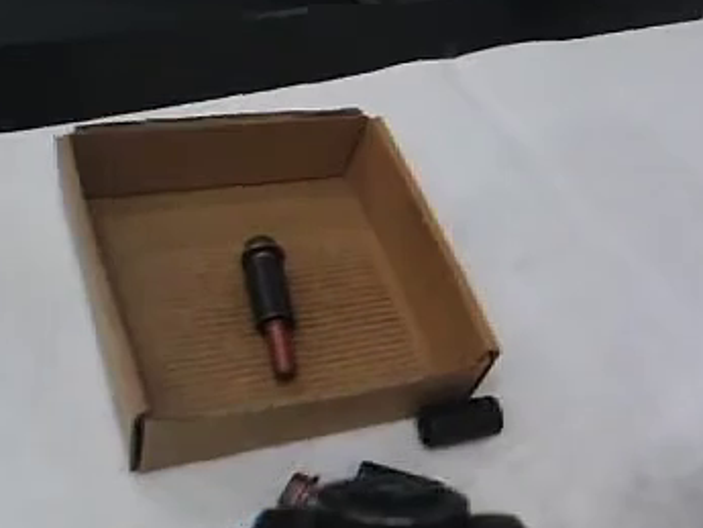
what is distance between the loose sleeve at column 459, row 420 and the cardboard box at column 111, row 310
0.151m
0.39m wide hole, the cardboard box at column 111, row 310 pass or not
Yes
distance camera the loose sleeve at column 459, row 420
0.428m
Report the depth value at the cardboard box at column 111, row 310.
0.387m
